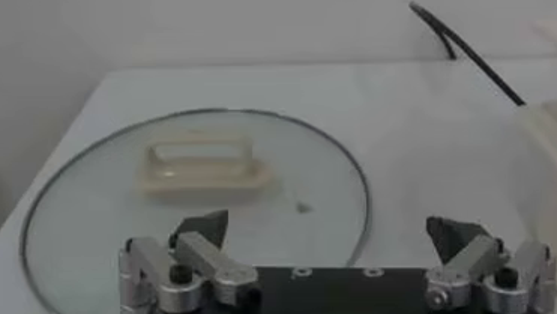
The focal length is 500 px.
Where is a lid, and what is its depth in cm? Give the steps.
Position in the image: (108, 200)
Edge pixels: (26, 274), (349, 155)
Span in pixels = √((349 - 26)² + (274 - 155)²) = 344 px
True span ≈ 28.2 cm
Depth = focal length × true span / span in pixels = 500 × 28.2 / 344 = 41.0 cm
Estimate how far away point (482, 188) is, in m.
0.443
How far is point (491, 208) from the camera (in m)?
0.422
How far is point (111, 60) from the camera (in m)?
0.640
